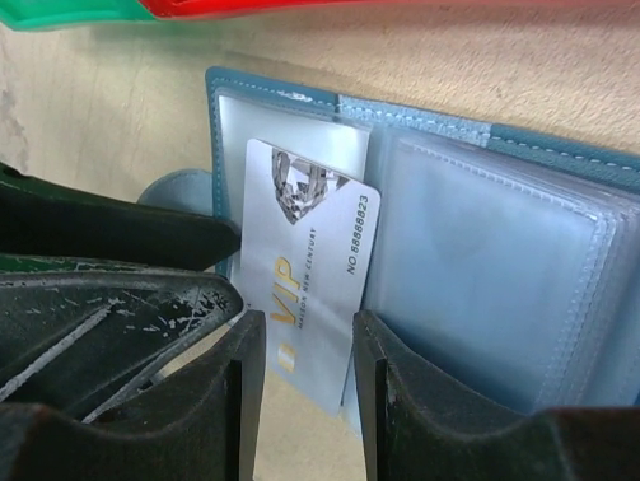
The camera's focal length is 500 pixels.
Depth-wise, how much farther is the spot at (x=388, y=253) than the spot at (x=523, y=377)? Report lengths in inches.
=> Around 1.0 inches
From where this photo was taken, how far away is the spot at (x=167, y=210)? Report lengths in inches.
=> Around 7.0 inches
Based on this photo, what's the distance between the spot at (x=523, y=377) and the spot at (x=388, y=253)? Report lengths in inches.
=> Around 1.8 inches
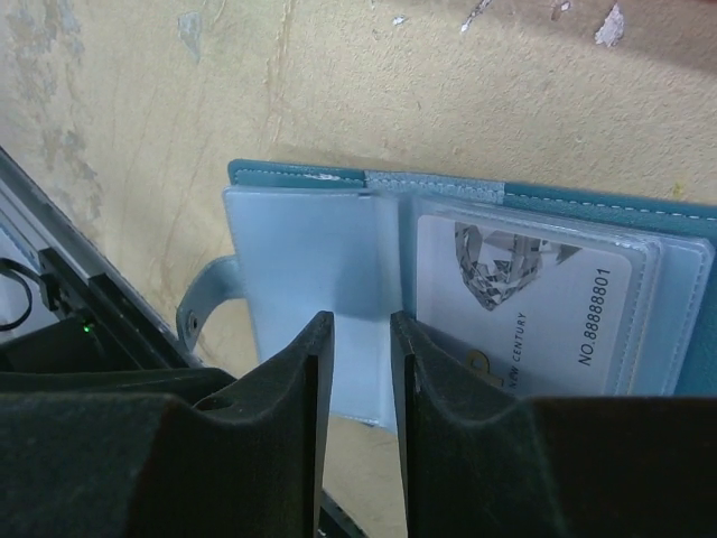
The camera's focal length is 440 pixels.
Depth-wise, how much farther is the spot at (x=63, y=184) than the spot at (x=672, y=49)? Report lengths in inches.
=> Around 8.9 inches
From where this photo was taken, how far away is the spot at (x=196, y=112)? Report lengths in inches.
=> Around 7.3 inches
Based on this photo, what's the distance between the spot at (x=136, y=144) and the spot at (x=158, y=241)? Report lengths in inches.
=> Around 2.1 inches
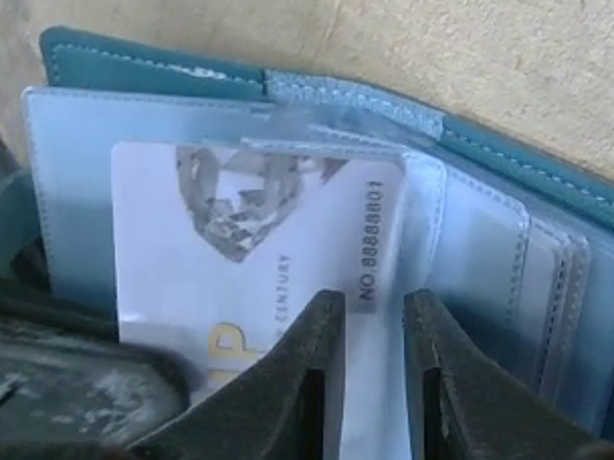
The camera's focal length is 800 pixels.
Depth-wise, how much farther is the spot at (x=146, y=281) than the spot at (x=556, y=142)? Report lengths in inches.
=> Around 1.3 inches
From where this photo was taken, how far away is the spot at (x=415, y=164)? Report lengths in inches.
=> Around 5.6 inches
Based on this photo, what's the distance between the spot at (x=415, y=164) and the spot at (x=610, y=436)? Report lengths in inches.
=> Around 2.3 inches
